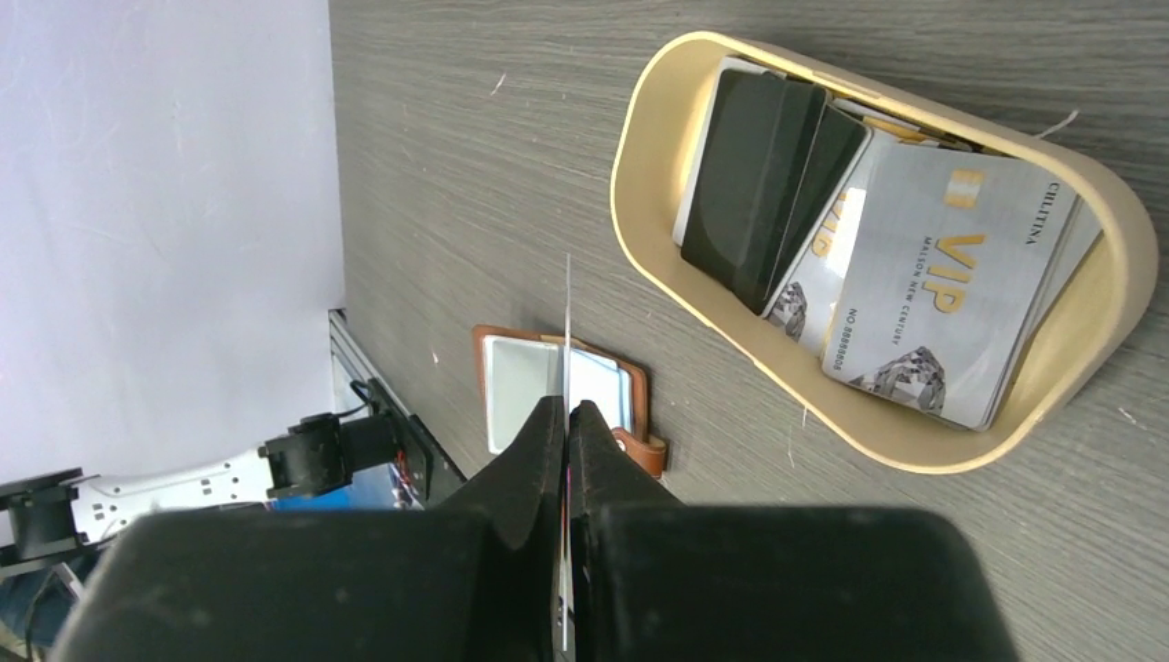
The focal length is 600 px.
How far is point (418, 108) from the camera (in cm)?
54.6
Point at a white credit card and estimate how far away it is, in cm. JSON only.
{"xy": [964, 219], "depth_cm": 18.0}
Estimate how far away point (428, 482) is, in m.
0.689
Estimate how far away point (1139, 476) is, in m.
0.174
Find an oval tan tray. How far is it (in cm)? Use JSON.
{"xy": [1093, 316], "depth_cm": 15.8}
